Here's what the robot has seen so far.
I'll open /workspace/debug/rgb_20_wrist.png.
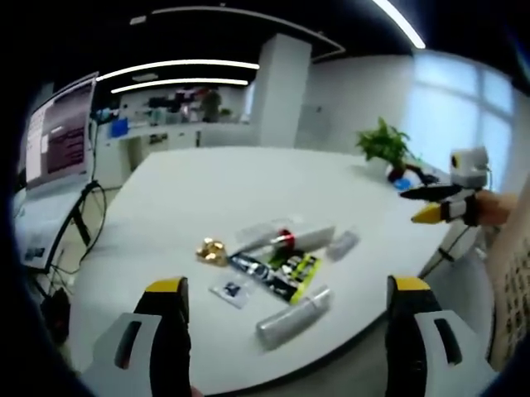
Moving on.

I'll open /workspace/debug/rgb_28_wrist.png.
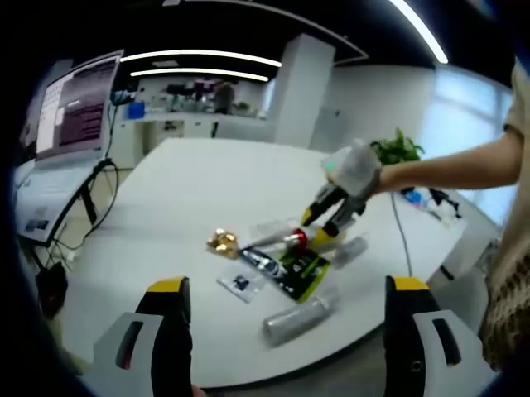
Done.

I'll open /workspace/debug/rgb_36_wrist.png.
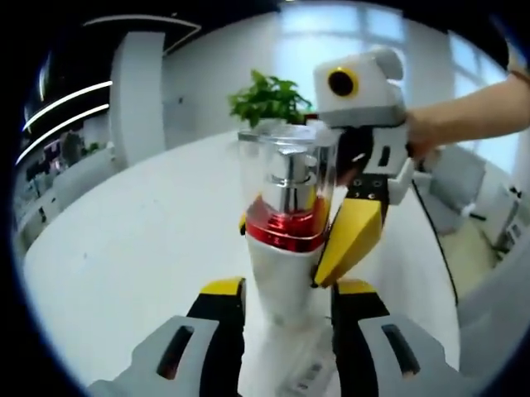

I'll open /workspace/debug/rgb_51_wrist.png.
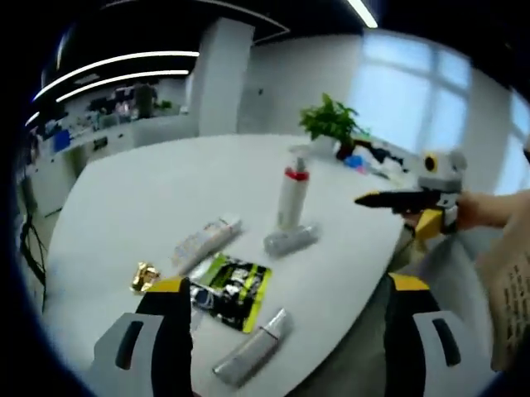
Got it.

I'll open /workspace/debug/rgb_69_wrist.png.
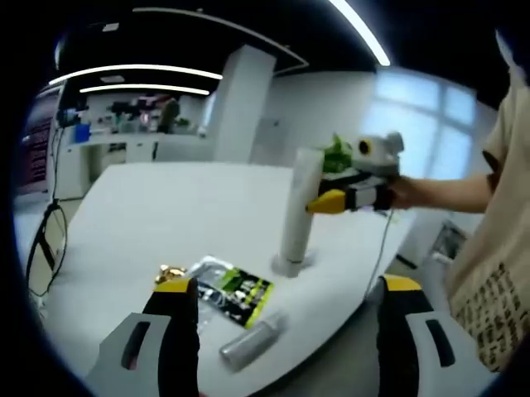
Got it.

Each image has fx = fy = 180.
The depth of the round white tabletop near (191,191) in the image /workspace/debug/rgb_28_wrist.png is 44 cm.
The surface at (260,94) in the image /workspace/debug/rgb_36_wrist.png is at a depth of 69 cm.
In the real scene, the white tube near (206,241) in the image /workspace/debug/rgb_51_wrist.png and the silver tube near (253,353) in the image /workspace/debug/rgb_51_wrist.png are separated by 19 cm, point to point.
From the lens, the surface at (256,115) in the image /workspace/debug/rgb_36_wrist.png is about 67 cm away.
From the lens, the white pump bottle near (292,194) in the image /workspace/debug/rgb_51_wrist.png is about 32 cm away.
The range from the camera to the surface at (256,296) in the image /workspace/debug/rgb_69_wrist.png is 29 cm.
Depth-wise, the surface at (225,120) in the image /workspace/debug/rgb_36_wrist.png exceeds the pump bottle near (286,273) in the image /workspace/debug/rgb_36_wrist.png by 214 cm.
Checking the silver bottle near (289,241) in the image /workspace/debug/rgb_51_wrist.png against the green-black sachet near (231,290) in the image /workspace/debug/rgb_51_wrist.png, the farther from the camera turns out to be the silver bottle.
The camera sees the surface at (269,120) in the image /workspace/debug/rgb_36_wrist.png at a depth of 72 cm.
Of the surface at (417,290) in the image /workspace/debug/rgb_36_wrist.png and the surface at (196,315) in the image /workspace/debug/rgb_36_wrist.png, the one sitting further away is the surface at (417,290) in the image /workspace/debug/rgb_36_wrist.png.
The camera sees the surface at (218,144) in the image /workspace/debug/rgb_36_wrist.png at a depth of 86 cm.
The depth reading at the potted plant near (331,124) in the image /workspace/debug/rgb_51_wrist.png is 87 cm.
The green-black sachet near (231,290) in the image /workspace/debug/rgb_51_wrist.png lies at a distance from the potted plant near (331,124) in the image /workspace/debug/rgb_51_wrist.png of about 92 cm.
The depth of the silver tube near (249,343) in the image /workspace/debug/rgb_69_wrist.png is 18 cm.
